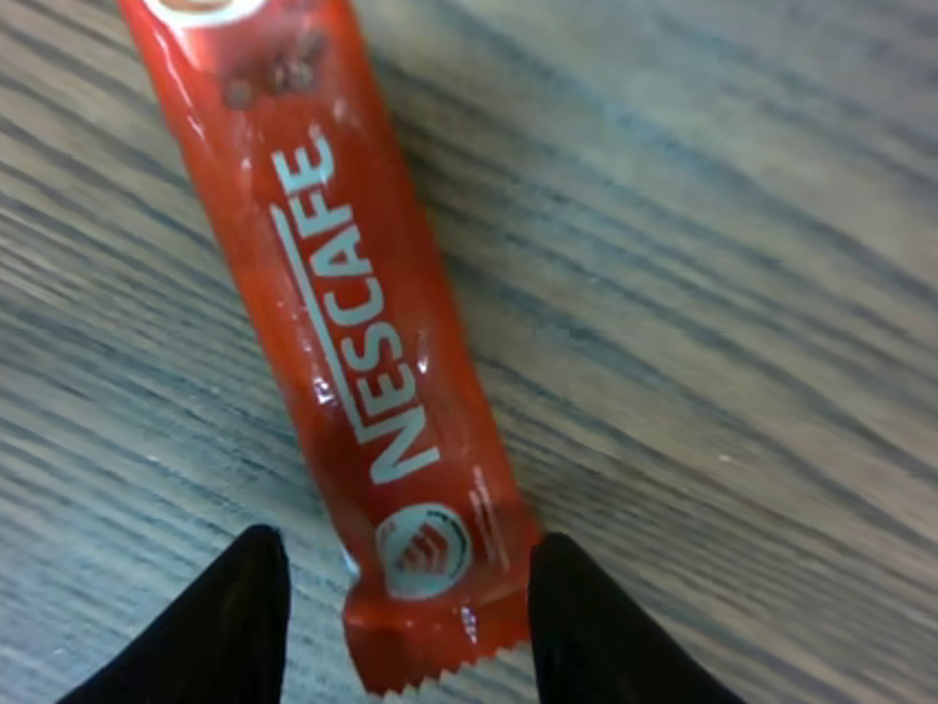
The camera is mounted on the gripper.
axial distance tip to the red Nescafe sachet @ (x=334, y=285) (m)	0.013
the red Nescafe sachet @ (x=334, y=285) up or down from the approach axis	up
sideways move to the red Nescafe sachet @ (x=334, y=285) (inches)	left: 0.4
